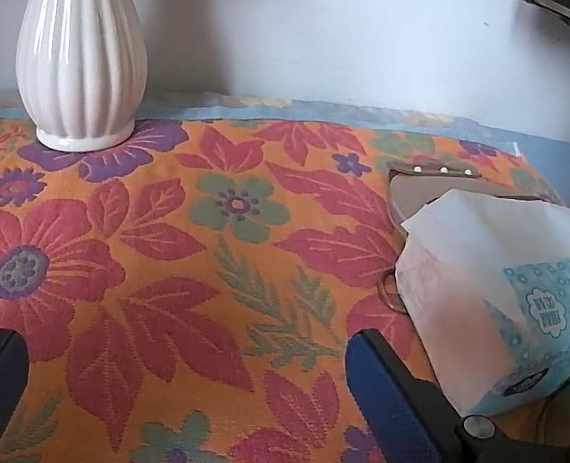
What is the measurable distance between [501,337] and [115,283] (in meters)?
0.17

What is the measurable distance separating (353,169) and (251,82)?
0.15m

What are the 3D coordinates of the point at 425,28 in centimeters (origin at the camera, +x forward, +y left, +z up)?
(39.8, -14.9, 19.5)

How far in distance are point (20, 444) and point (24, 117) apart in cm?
27.0

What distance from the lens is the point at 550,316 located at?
0.15 m

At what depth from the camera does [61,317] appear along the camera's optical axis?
0.572 ft

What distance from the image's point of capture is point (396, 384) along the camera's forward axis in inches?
3.61

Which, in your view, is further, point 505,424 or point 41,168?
point 41,168

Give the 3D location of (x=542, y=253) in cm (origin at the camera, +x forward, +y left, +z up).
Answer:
(17.7, -11.7, -1.1)

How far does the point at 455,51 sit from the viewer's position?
419mm

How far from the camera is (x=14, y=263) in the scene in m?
0.19

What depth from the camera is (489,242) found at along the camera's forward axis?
17.5 centimetres

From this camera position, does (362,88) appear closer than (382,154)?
No

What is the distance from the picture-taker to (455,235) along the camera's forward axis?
0.18 m

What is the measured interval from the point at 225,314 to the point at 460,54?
1.247ft

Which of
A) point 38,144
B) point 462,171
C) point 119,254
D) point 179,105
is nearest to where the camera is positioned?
point 119,254

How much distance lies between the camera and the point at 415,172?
11.19 inches

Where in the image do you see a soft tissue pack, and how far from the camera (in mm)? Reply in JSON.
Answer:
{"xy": [513, 280], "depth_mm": 157}
